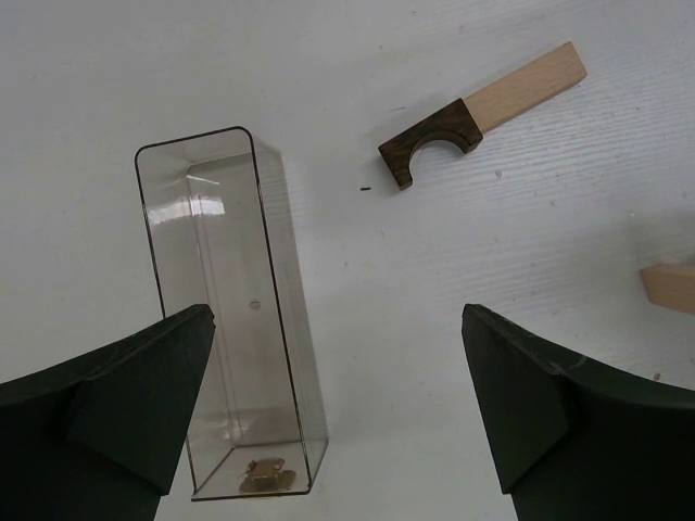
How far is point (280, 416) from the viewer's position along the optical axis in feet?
1.060

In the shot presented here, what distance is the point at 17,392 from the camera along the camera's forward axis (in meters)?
0.075

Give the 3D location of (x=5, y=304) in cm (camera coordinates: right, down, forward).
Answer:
(-28.7, 3.2, 35.0)

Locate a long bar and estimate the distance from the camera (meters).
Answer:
(525, 84), 0.269 meters

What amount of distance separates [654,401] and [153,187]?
0.934ft

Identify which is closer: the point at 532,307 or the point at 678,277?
the point at 678,277

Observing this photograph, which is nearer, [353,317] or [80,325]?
[353,317]

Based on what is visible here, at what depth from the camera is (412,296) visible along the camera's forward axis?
302 mm

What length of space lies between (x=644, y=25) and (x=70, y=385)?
35.3cm

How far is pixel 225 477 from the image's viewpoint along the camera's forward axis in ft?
0.945

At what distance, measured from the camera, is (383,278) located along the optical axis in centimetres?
30.4

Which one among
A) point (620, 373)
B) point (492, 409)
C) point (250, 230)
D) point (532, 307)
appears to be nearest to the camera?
point (620, 373)

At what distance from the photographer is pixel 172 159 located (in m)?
0.289

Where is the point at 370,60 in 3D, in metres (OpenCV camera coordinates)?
(0.014, -0.143, 0.294)

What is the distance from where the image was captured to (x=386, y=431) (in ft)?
1.024

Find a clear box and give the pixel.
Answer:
(234, 315)

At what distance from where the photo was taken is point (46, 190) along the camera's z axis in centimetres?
33.7

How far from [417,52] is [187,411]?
26.7 cm

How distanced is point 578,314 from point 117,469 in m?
0.284
